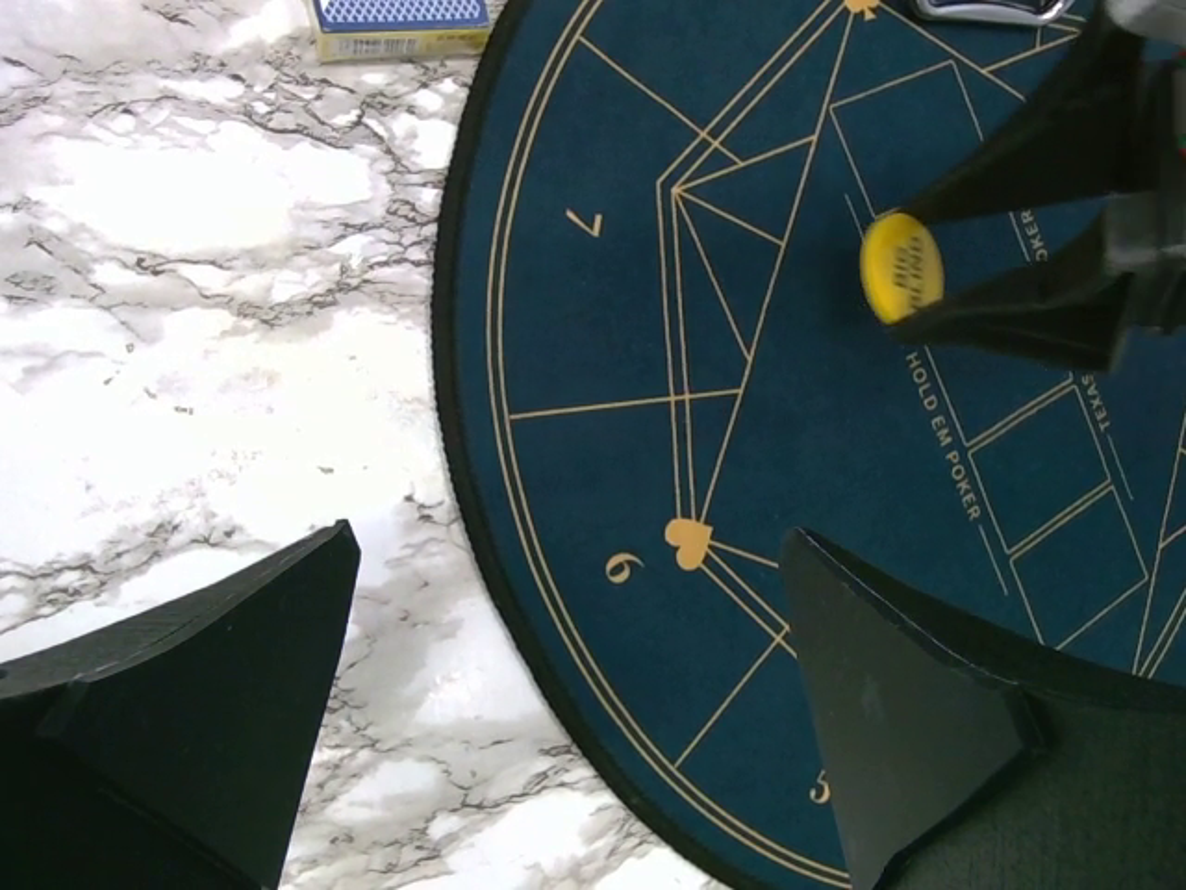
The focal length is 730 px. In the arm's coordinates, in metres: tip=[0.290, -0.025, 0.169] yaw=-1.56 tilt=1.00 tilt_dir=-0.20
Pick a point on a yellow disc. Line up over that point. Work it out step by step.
Yellow disc: at (899, 251)
Going straight down, the gripper lands at: (462, 534)
Error right in the picture ≈ 0.176 m
Error up in the picture ≈ 0.120 m
Picture right, in the arm's axes = (cos(yaw), sin(yaw)) = (cos(-1.56), sin(-1.56)) = (0.011, -1.000)
Picture up, in the arm's axes = (-sin(yaw), cos(yaw)) = (1.000, 0.011)
Move = error right × picture right + error up × picture up = 0.176 × (0.011, -1.000) + 0.120 × (1.000, 0.011) = (0.122, -0.175) m
Target = tip + move = (0.290, -0.025) + (0.122, -0.175) = (0.412, -0.200) m
Length of the move = √(0.122² + (-0.175)²) = 0.213 m
Already lined up (within 0.02 m)? 0.213 ≥ 0.02, so no
